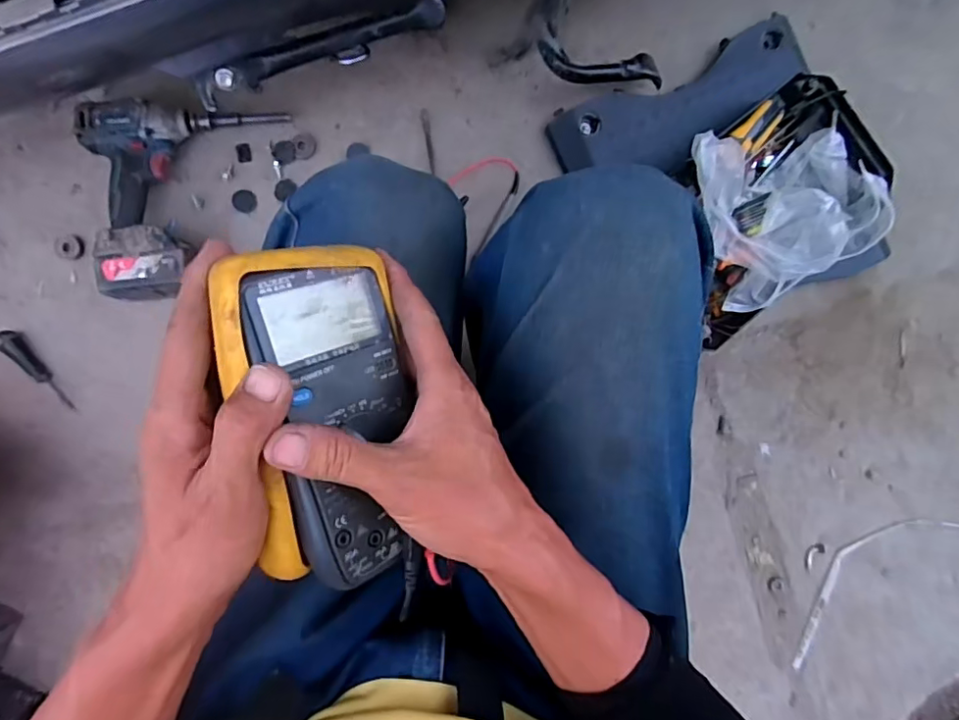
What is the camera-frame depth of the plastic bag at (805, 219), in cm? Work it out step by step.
Edges: (704, 214), (894, 214)
Actual span across the view ~ 23.0 cm
Span in pixels = 894 - 704 = 190 px
Focal length ~ 560 px
Depth = focal length * actual span / span in pixels = 560 * 23.0 / 190 = 67.8 cm
